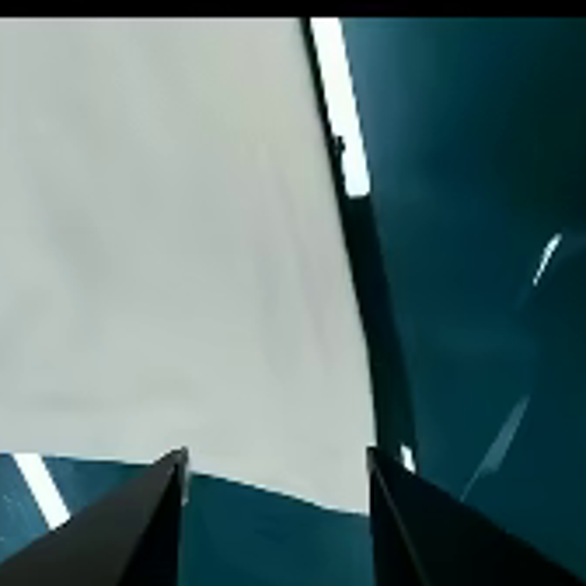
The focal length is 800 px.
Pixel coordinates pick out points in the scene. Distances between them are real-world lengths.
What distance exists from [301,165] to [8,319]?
124mm

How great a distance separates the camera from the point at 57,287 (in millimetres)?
252

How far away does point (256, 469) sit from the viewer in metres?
0.268

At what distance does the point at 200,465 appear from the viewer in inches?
10.87

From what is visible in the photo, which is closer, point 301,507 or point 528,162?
point 528,162

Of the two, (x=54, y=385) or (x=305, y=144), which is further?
(x=54, y=385)

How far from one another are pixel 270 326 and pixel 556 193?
8.6 centimetres

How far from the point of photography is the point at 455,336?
0.711 ft

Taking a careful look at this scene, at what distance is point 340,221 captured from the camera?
209 millimetres

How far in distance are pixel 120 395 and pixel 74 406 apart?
22 mm

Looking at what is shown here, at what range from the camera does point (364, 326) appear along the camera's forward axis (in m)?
0.224

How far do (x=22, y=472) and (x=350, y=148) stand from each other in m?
0.199

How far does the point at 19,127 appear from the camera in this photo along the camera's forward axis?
0.225 m

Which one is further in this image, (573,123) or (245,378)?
(245,378)

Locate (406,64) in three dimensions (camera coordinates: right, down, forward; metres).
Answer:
(0.025, -0.050, 0.184)

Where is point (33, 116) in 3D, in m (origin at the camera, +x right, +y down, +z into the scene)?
(-0.072, -0.049, 0.222)

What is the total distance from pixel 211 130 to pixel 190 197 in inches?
0.81

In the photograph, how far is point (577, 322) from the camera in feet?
0.671

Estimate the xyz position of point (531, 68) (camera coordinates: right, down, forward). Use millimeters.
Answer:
(50, -47, 178)

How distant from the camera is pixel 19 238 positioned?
246 millimetres

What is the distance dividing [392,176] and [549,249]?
0.041 m
